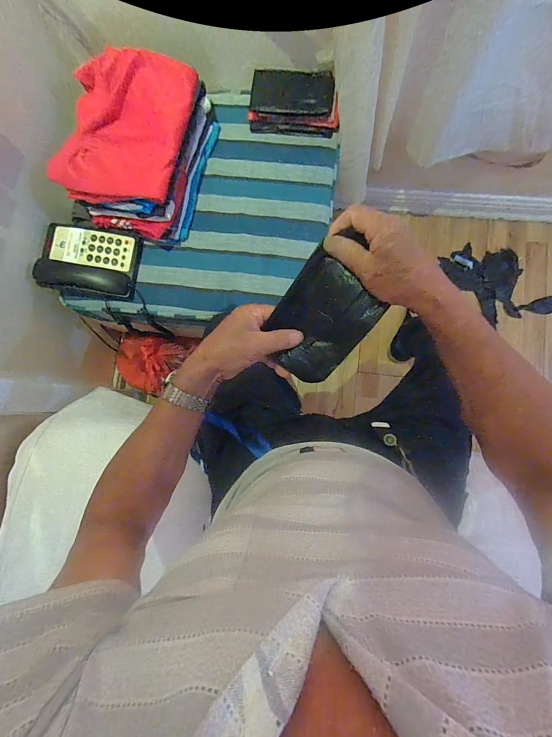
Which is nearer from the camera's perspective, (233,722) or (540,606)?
(233,722)

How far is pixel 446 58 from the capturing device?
0.645 metres

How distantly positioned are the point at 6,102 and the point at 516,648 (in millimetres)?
1016

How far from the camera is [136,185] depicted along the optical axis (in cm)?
58.8

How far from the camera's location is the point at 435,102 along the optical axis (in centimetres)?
72.1

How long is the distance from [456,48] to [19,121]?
2.917 ft

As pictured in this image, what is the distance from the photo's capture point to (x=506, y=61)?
61.5 centimetres

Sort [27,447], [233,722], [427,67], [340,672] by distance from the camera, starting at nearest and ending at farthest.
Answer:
[233,722] < [340,672] < [27,447] < [427,67]

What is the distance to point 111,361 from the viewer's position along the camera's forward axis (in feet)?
3.228

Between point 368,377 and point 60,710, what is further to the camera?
point 368,377

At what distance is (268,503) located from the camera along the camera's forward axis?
29.5 cm

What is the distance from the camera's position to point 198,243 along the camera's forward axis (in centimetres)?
72.2

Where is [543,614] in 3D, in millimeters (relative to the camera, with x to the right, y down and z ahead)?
(158, 145, 184)

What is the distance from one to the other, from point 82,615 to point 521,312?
1303mm

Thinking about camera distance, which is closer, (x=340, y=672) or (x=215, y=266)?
(x=340, y=672)

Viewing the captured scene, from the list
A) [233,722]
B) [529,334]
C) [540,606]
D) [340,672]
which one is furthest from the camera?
[529,334]

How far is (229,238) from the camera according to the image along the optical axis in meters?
0.722

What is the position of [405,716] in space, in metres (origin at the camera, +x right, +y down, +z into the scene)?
(0.054, 0.144, 0.129)

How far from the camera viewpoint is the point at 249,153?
2.461ft

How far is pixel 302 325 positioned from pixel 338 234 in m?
0.112

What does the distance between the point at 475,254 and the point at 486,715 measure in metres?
1.232

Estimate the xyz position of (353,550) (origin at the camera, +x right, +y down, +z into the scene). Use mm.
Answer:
(57, 135, 231)

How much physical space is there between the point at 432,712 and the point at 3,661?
10.21 inches
